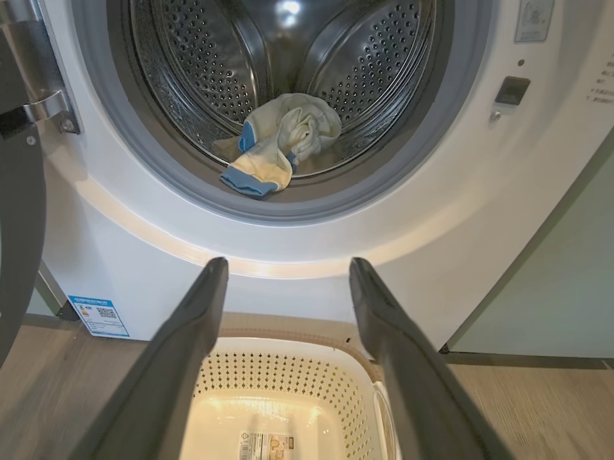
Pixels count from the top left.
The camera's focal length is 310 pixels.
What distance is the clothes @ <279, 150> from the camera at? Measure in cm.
41.8 centimeters
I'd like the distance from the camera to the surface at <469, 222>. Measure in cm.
34.2 centimeters
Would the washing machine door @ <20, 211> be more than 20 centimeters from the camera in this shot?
yes
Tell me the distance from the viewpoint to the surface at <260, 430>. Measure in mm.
474 millimeters
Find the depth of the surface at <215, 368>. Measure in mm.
471 millimeters
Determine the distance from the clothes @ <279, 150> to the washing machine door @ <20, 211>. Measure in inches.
11.2 inches
